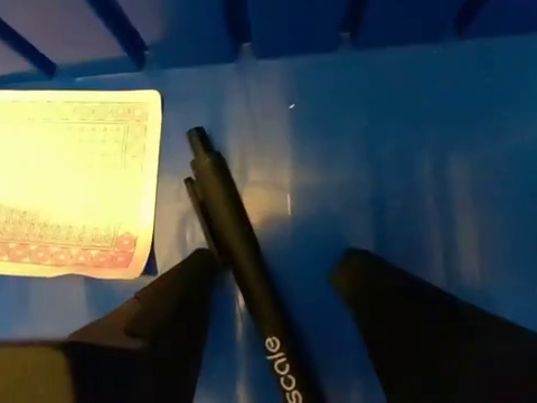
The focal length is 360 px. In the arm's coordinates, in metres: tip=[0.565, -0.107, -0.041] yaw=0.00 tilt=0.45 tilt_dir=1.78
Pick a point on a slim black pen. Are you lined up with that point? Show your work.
Slim black pen: pixel (241, 252)
Spot straight below the gripper: (284, 263)
Gap right in the picture ≈ -0.013 m
Gap up in the picture ≈ 0.003 m
Picture right, in the arm's axes = (cos(yaw), sin(yaw)) = (cos(0.00), sin(0.00)) = (1.000, 0.000)
Picture up, in the arm's axes = (-sin(yaw), cos(yaw)) = (0.000, 1.000)
Move = gap right * picture right + gap up * picture up = -0.013 * (1.000, 0.000) + 0.003 * (0.000, 1.000) = (-0.013, 0.003) m
Goal = tip + move = (0.565, -0.107) + (-0.013, 0.003) = (0.552, -0.104) m
Distance to move = sqrt((-0.013)^2 + 0.003^2) = 0.013 m
Lined up (within 0.02 m)? 0.013 < 0.02, so yes
